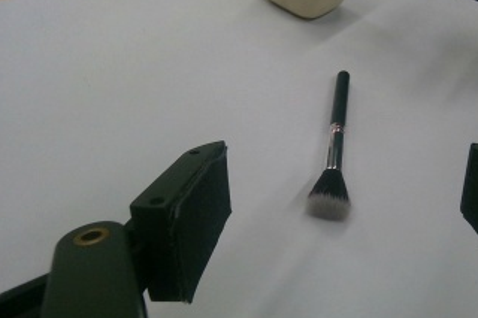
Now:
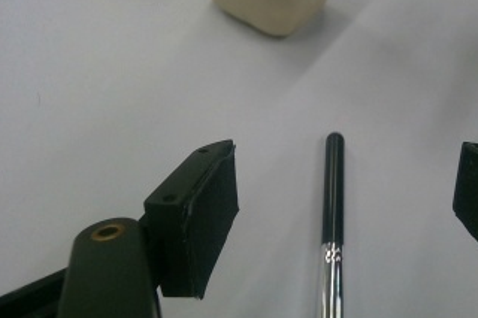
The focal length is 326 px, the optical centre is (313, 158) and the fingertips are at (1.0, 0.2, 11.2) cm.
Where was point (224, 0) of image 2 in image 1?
out of view
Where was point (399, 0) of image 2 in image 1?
[397, 10]
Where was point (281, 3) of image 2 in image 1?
out of view
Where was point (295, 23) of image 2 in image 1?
[320, 7]
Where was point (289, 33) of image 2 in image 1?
[315, 17]
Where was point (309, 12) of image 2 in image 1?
[331, 3]
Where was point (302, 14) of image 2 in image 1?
[326, 2]
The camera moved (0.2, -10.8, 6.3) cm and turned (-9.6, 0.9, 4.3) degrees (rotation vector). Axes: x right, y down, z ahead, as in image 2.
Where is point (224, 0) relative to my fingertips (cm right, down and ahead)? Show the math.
In image 1: out of view, so can't triangulate
Estimated depth ≈ 24.3 cm
Right of the camera = (x - centre x) * depth / focal length = (224 - 313) * 24.3 / 326 = -6.6 cm
Down from the camera = (y - centre y) * depth / focal length = (0 - 158) * 24.3 / 326 = -11.8 cm
Offset = (right, down, depth) - fingertips = (-6.6, -11.8, 24.3) - (1.0, 0.2, 11.2) = (-7.6, -12.0, 13.1) cm
Would closing now pinch that exact spot? no
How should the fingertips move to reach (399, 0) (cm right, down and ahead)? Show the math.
In image 1: (397, 10)
Lens distortion: small
Without the rotation = (397, 10) rotated by (9.6, -0.9, -4.3) degrees = (385, -68)
Disparity in y = -68 - 0 = -68 px
Pixels from centre = -68 - 158 = -226 px
Depth = (focal length * move down - pixels from centre * move ahead) / disparity = (326 * (-10.8) - (-226) * 6.3) / (-68) = (-3520.8 - (-1423.8)) / (-68) = -2097 / (-68) = 30.8 cm
Right of the camera = (x - centre x) * depth / focal length = (399 - 313) * 30.8 / 326 = 8.1 cm
Down from the camera = (y - centre y) * depth / focal length = (0 - 158) * 30.8 / 326 = -14.9 cm
Offset = (right, down, depth) - fingertips = (8.1, -14.9, 30.8) - (1.0, 0.2, 11.2) = (7.1, -15.1, 19.6) cm
Would closing now pinch that exact spot? no
